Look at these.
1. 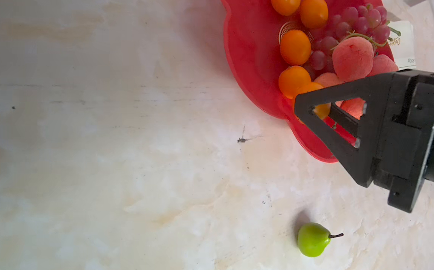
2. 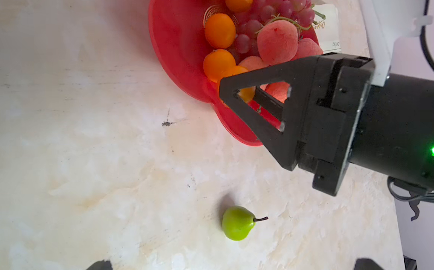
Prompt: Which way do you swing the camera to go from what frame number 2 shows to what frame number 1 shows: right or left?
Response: left

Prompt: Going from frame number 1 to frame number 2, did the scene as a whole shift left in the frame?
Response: yes

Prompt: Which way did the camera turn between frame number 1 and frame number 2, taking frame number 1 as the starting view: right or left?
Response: right

